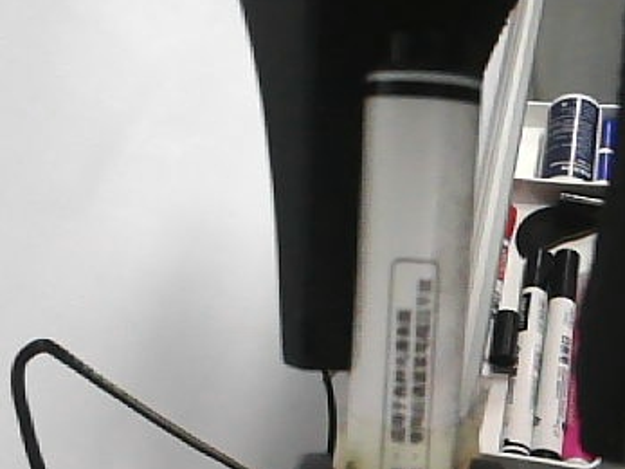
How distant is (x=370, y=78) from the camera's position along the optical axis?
0.326ft

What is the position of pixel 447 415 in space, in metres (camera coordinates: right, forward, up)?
(0.015, 0.099, -0.020)

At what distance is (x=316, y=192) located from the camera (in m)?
0.101

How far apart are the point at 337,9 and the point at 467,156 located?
22 millimetres

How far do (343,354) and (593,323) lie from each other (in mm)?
34

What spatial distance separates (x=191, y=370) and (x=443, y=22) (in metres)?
0.195

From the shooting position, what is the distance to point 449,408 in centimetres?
9.8

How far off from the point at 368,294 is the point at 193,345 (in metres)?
0.197

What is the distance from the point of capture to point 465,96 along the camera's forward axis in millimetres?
101

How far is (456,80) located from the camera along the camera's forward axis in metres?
0.100

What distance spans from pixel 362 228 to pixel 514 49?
12.43 inches

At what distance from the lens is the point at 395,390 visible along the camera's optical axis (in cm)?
9.8

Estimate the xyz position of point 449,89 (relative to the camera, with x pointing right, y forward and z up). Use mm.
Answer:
(15, 100, 16)

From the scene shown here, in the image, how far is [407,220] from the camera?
3.87 inches

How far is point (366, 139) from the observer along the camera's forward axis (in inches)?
3.95

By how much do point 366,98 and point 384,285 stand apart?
0.82 inches

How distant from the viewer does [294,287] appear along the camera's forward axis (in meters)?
0.105

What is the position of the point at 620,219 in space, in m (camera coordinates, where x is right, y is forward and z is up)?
(0.028, 0.079, 0.001)
